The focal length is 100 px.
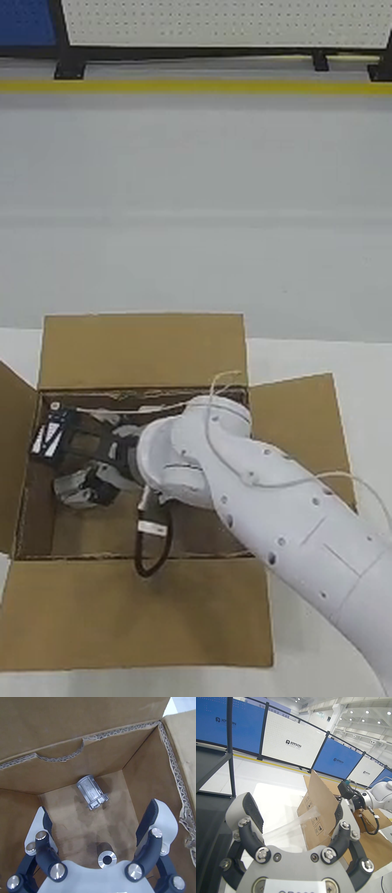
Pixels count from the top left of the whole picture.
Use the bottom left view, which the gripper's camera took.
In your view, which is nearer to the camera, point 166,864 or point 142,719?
point 166,864

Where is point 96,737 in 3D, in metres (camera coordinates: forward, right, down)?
(0.111, -0.002, -0.060)

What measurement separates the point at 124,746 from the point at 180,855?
0.546 ft

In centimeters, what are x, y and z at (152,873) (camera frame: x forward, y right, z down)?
(24.4, 13.3, 19.6)

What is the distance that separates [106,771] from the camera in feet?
0.756

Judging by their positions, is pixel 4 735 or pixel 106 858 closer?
pixel 4 735

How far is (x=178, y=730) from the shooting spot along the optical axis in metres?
0.101

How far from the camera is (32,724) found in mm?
78

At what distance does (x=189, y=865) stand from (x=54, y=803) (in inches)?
10.23

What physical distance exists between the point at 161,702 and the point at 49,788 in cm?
22.3

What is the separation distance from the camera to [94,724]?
0.096 m

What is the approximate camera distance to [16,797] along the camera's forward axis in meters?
0.179

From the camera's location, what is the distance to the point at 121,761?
20.0 centimetres

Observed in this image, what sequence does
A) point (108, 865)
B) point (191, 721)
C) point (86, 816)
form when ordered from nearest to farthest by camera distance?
point (191, 721)
point (108, 865)
point (86, 816)

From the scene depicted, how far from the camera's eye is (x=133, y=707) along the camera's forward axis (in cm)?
8.9

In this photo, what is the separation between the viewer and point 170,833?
7.4cm

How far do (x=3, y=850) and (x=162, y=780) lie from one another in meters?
0.226
